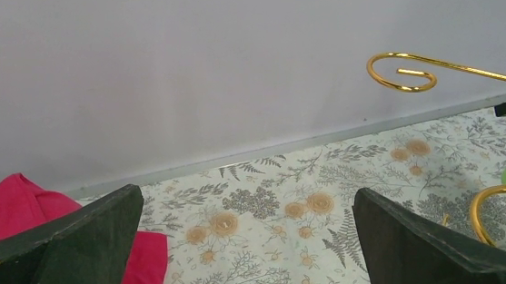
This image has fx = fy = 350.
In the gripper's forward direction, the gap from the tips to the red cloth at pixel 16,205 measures 0.111 meters.
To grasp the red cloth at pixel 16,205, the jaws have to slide left.
